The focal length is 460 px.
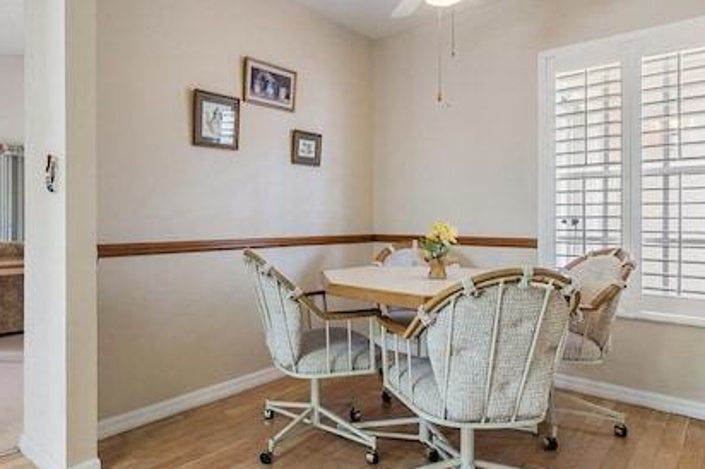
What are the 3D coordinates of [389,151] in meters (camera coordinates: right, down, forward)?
(0.28, -0.71, 4.05)

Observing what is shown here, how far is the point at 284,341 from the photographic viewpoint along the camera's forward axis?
83.1 inches

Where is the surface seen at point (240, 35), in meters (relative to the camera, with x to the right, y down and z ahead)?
(-0.74, -1.30, 2.92)

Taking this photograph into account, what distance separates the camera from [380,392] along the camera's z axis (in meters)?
3.02

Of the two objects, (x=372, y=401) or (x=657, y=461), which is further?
(x=372, y=401)

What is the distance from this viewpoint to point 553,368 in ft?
5.60

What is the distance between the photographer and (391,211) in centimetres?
406

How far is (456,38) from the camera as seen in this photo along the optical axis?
143 inches

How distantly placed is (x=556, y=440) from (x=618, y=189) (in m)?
1.54

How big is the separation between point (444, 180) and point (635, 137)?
121cm

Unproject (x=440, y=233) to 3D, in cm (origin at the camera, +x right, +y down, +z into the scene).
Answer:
(42, -1, 240)

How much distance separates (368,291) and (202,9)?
1987 millimetres

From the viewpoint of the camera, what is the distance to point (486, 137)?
354 cm

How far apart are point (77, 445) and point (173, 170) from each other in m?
1.47

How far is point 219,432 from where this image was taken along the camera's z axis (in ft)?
7.78

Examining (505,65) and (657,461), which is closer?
(657,461)

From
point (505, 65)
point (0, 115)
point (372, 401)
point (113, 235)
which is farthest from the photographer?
point (0, 115)

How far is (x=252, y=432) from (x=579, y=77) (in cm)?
293

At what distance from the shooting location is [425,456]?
2.23m

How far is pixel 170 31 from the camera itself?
250 centimetres

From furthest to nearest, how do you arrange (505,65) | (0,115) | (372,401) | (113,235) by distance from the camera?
(0,115), (505,65), (372,401), (113,235)

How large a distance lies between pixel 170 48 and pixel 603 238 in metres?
2.85

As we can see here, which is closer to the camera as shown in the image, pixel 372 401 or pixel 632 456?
pixel 632 456
